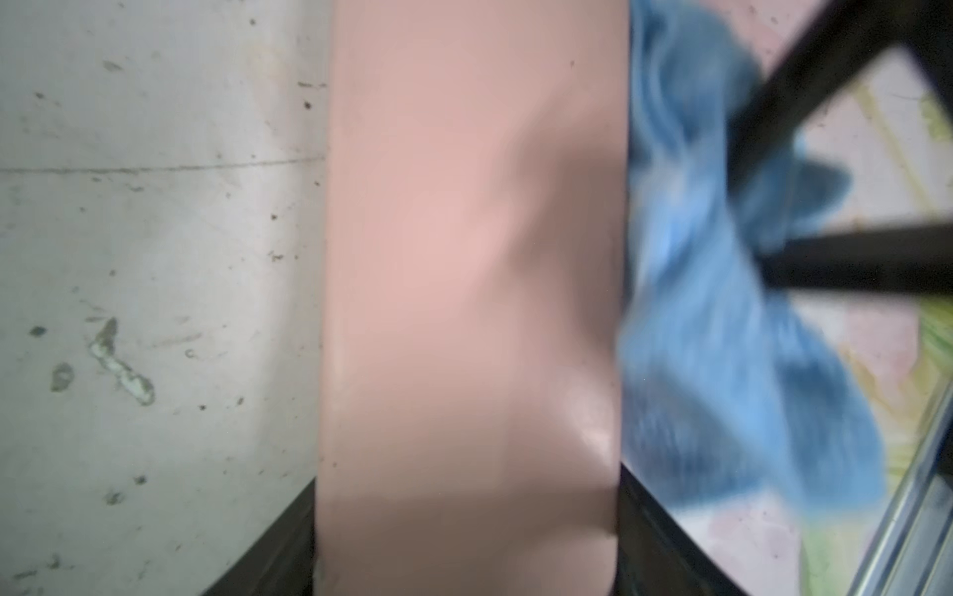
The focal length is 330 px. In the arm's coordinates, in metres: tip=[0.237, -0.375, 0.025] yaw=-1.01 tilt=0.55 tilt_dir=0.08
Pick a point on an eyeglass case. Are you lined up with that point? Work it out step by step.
Eyeglass case: pixel (464, 257)
Where the gripper would land: (459, 459)
Gap right in the image ≈ -0.007 m
Gap up in the image ≈ 0.057 m
Image right, in the arm's axes = (cos(yaw), sin(yaw)) = (cos(-1.01), sin(-1.01)) = (0.532, -0.847)
Image up, in the arm's axes = (-sin(yaw), cos(yaw)) = (0.847, 0.532)
Move = gap right * image right + gap up * image up = -0.007 * (0.532, -0.847) + 0.057 * (0.847, 0.532) = (0.045, 0.036) m
New position = tip + move = (0.237, -0.375) + (0.045, 0.036) = (0.282, -0.339) m
Length of the move = sqrt(0.045^2 + 0.036^2) = 0.058 m
Lined up (within 0.02 m)? 0.058 >= 0.02, so no
